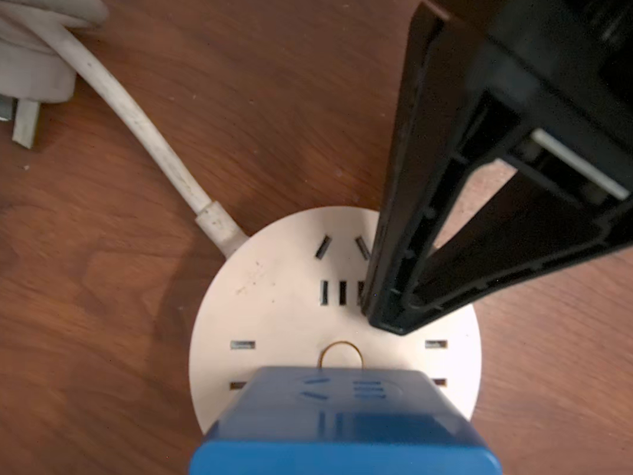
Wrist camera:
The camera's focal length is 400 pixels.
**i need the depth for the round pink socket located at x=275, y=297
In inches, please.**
about 6.1 in

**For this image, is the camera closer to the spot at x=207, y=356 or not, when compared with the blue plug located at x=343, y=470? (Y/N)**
N

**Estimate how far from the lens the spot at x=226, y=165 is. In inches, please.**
about 8.3 in

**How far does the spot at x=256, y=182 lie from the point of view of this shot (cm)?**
about 21.0 cm

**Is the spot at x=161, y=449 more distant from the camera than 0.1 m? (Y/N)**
Y

